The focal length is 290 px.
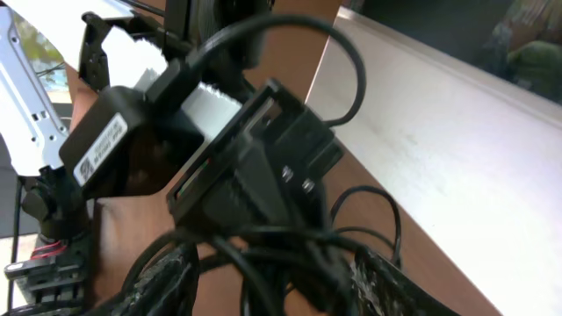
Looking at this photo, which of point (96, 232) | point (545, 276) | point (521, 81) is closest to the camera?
point (96, 232)

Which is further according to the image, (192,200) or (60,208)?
(60,208)

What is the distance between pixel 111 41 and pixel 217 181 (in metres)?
0.079

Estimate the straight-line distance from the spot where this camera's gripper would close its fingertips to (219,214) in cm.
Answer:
5.9

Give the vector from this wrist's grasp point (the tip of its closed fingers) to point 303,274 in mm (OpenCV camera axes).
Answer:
(11, 15, 26)

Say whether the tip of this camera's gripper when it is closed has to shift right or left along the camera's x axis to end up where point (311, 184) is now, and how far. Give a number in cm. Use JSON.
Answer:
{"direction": "right", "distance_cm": 1.9}

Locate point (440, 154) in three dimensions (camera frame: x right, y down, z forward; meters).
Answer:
(0.406, -0.004, 0.714)

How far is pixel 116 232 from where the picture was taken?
0.507m

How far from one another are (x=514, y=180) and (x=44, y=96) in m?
0.818

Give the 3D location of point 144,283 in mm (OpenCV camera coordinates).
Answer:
(-31, 29, 65)

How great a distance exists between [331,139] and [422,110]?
68.5 cm

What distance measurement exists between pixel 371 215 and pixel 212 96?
691mm

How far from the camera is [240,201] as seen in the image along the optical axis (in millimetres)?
142

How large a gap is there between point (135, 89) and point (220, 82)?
3.97 inches

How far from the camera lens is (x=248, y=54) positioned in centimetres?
20.6

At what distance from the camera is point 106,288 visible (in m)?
0.429

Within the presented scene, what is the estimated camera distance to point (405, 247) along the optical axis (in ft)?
2.253

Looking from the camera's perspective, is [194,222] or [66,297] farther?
[66,297]

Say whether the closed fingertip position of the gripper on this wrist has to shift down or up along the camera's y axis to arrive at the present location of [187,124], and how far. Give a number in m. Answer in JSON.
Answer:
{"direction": "up", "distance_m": 0.050}

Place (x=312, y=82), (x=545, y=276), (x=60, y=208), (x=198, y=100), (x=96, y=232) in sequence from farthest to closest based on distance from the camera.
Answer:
(x=312, y=82) → (x=545, y=276) → (x=96, y=232) → (x=60, y=208) → (x=198, y=100)

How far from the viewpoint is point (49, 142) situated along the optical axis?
358 millimetres

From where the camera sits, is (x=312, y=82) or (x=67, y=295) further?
(x=312, y=82)

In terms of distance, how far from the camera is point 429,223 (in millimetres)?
743

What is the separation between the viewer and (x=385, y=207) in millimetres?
795

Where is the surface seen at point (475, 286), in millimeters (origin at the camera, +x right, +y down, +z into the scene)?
(450, 298, 646)

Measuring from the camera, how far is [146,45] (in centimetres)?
12.7

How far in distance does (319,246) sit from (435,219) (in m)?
0.726
